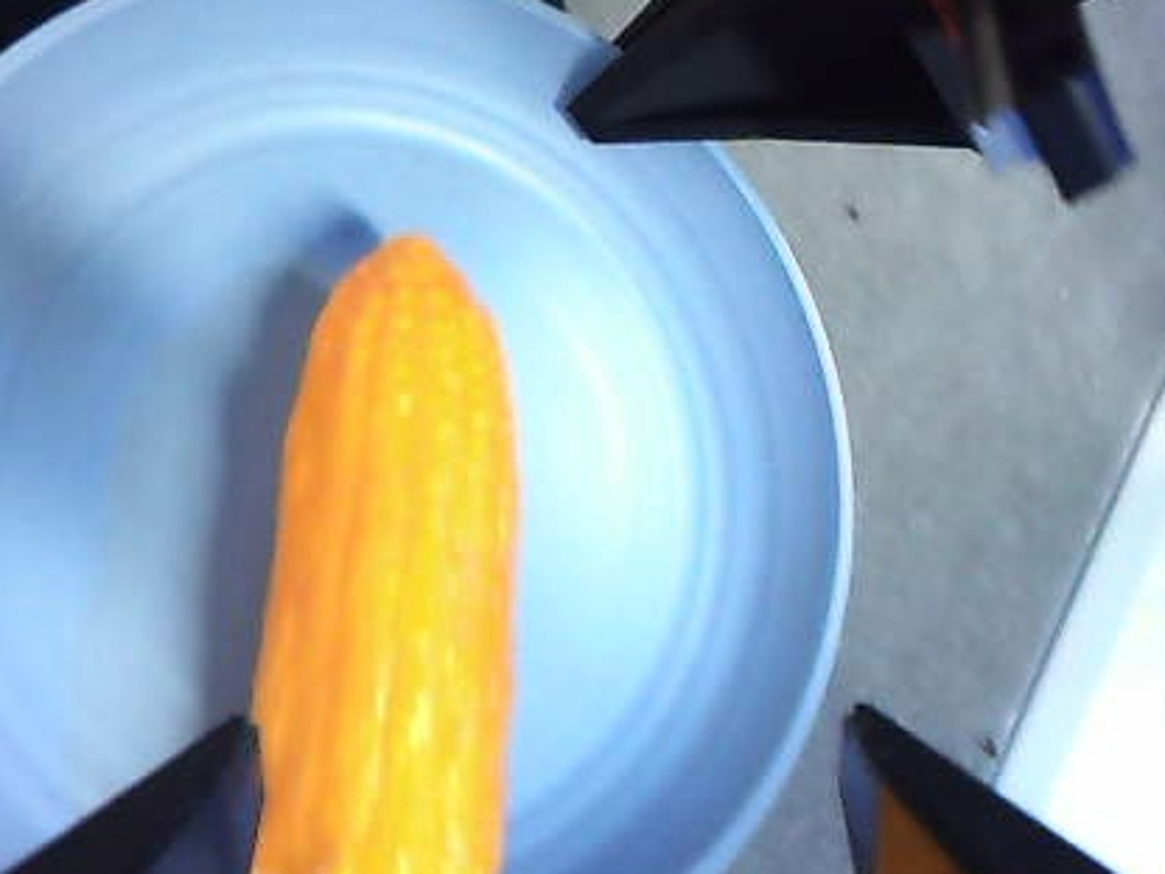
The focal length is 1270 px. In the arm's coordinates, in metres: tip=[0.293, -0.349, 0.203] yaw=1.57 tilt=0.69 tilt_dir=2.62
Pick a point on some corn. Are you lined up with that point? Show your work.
Corn: at (382, 665)
Spot straight below the gripper: (340, 744)
Offset right in the picture ~ 0.007 m
Offset up in the picture ~ 0.013 m
Picture right, in the arm's axes = (cos(yaw), sin(yaw)) = (cos(1.57), sin(1.57)) = (0.001, 1.000)
Picture up, in the arm's axes = (-sin(yaw), cos(yaw)) = (-1.000, 0.001)
Move = offset right * picture right + offset up * picture up = 0.007 * (0.001, 1.000) + 0.013 * (-1.000, 0.001) = (-0.013, 0.007) m
Target = tip + move = (0.293, -0.349) + (-0.013, 0.007) = (0.280, -0.342) m
Length of the move = sqrt((-0.013)**2 + 0.007**2) = 0.015 m
Lined up (within 0.02 m)? 0.015 < 0.02, so yes
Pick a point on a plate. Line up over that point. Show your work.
Plate: at (32, 329)
Spot straight below the gripper: (340, 744)
Offset right in the picture ~ -0.053 m
Offset up in the picture ~ 0.079 m
Picture right, in the arm's axes = (cos(yaw), sin(yaw)) = (cos(1.57), sin(1.57)) = (0.001, 1.000)
Picture up, in the arm's axes = (-sin(yaw), cos(yaw)) = (-1.000, 0.001)
Move = offset right * picture right + offset up * picture up = -0.053 * (0.001, 1.000) + 0.079 * (-1.000, 0.001) = (-0.079, -0.053) m
Target = tip + move = (0.293, -0.349) + (-0.079, -0.053) = (0.214, -0.402) m
Length of the move = sqrt((-0.079)**2 + (-0.053)**2) = 0.095 m
Already lined up (within 0.02 m)? 0.095 >= 0.02, so no
